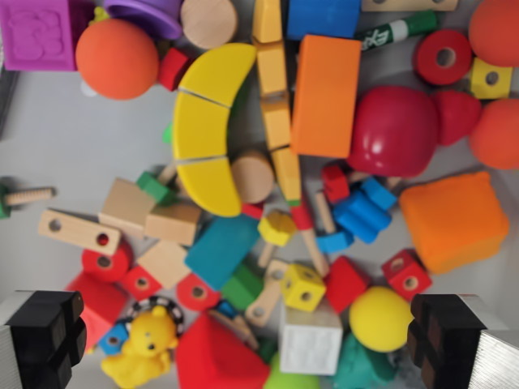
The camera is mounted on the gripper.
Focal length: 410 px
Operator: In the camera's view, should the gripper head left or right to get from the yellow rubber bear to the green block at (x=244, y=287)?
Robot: right
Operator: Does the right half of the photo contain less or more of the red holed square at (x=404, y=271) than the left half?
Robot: more
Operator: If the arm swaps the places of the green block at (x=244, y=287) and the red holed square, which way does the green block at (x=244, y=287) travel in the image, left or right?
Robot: right
